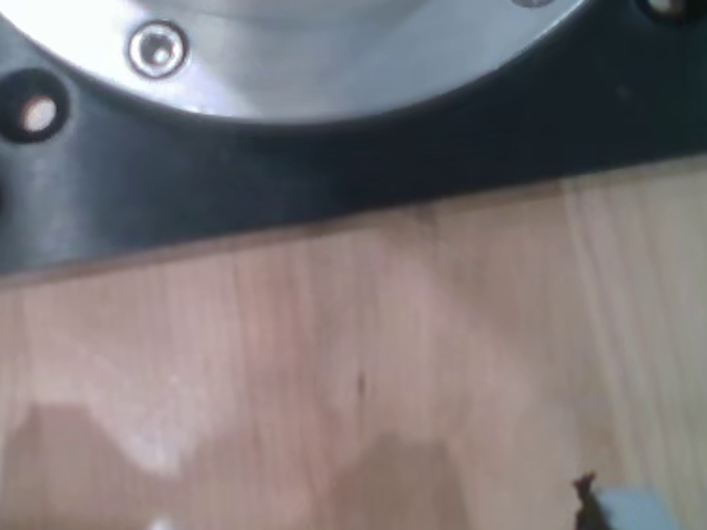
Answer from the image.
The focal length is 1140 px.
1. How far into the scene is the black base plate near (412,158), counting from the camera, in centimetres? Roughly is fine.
17cm
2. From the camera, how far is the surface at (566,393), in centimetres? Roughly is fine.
17cm
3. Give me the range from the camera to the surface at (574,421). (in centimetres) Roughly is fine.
17cm
